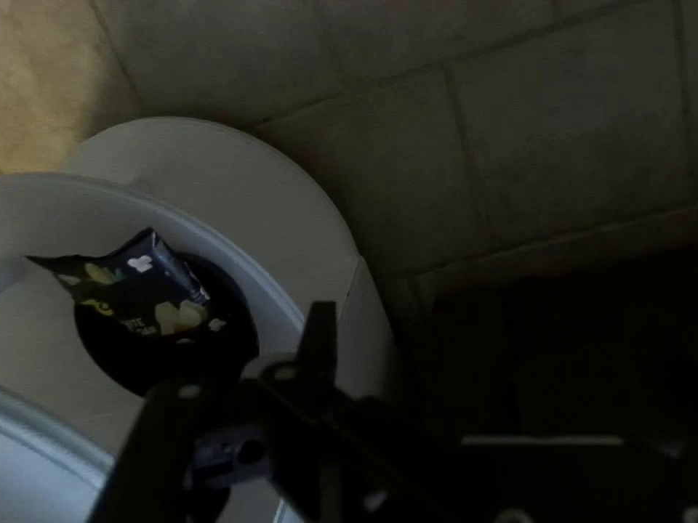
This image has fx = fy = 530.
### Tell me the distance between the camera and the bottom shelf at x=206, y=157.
Around 77.0 centimetres

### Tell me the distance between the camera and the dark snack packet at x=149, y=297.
Around 55.8 centimetres

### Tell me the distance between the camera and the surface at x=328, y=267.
Around 83.6 centimetres

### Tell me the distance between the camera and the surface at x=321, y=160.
Around 87.4 centimetres

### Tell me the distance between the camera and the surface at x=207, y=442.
Around 10.3 centimetres

